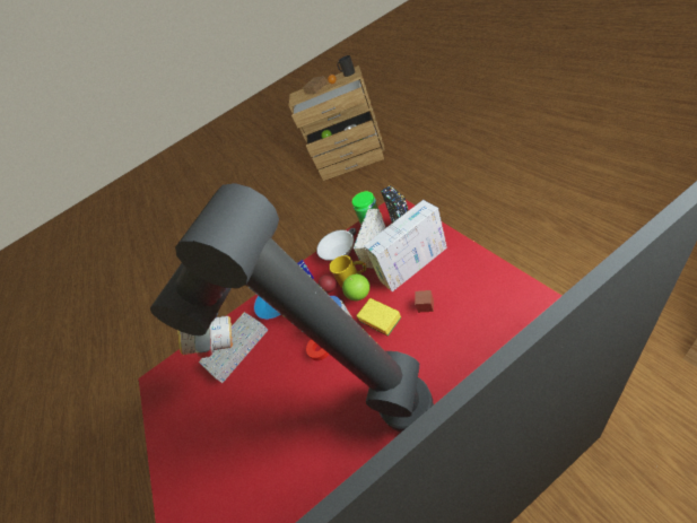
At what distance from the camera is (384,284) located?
107.7 cm

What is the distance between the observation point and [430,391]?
0.831 m

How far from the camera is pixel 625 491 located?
3.571 feet

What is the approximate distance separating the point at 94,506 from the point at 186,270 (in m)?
1.897

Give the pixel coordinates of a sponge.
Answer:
(379, 316)

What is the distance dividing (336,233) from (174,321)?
74.2 cm

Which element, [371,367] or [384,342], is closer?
[371,367]

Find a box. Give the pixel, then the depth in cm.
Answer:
[407, 245], 99.3 cm

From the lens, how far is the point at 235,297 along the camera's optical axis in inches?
91.26

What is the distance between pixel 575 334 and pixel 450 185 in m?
1.970

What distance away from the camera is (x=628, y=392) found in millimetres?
1250

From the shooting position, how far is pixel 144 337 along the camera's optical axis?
2378 mm

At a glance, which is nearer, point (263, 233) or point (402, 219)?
point (263, 233)

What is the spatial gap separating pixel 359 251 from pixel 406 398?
0.510 metres

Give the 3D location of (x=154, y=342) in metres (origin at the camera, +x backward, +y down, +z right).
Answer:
(-2.306, 0.520, -1.244)

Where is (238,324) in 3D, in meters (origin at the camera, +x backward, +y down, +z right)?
(-1.142, 0.201, -0.348)

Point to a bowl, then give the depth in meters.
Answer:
(336,245), 1.275 meters

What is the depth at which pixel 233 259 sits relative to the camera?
42.4 centimetres

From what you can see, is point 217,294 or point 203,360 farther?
point 203,360

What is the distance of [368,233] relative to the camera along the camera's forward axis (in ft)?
3.662
